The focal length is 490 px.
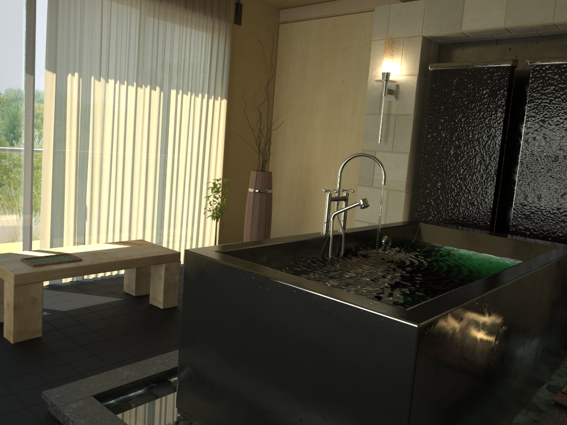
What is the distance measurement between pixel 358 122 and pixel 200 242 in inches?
75.5

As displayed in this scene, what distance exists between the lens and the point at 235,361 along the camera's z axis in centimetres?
187

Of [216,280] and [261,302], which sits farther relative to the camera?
[216,280]

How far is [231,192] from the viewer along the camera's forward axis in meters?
5.09

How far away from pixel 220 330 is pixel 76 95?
260cm

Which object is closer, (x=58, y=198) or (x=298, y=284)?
(x=298, y=284)

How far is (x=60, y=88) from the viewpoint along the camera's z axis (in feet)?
11.9

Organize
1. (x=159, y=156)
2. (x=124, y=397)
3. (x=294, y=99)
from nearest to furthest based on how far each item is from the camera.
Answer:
(x=124, y=397)
(x=159, y=156)
(x=294, y=99)

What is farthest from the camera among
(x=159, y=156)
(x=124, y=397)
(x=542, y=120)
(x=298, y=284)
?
(x=159, y=156)

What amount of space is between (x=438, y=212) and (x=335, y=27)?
2144 mm

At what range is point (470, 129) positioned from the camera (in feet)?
11.9

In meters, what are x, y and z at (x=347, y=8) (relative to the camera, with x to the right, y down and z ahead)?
(0.61, -1.87, 4.68)

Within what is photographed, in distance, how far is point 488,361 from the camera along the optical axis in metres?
1.87

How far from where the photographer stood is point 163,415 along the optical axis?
6.99 ft

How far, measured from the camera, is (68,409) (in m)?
2.00

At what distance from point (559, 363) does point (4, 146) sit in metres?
3.98

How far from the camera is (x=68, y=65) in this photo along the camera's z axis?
3.64 metres

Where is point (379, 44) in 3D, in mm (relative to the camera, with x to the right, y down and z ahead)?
(802, -1341, 4099)

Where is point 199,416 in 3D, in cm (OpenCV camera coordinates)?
(-35, 88, 203)

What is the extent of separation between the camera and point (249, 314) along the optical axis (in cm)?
181

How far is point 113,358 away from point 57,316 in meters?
0.77

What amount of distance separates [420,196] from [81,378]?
8.98 ft

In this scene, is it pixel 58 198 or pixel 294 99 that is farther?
pixel 294 99
